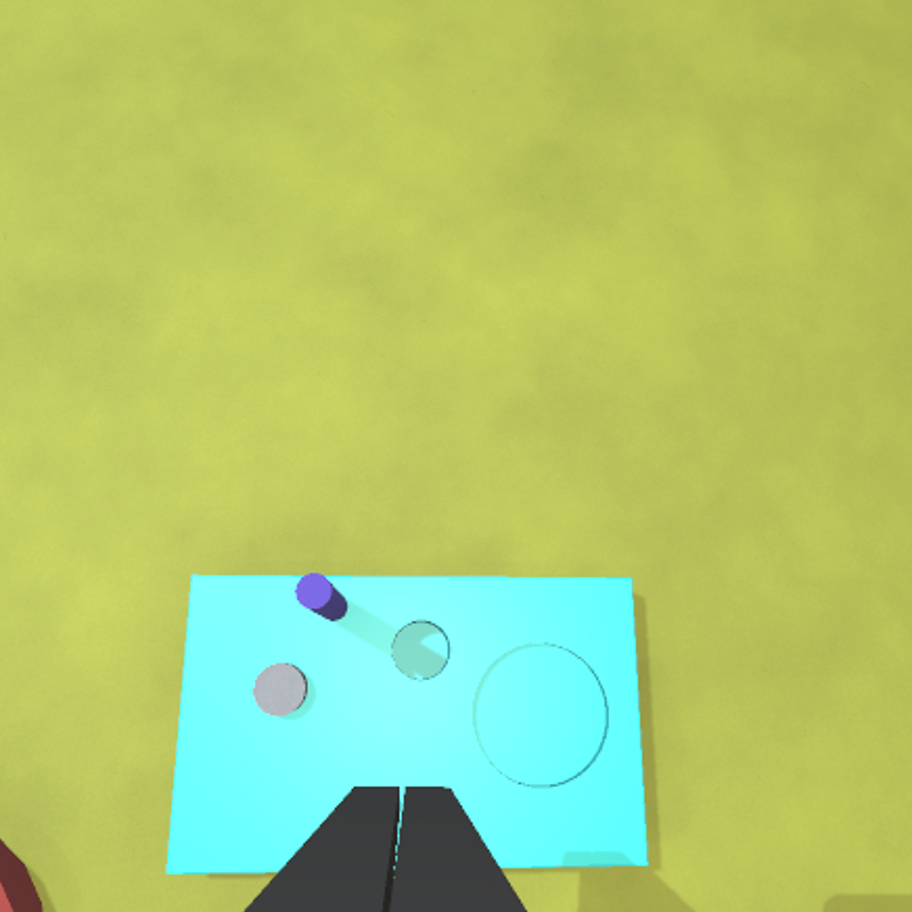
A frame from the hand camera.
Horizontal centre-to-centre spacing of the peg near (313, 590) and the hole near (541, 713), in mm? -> 71
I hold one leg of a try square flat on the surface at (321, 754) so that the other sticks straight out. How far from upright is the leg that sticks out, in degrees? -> 0
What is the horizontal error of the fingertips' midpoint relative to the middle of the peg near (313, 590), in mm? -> 43
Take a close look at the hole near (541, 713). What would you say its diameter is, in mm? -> 42
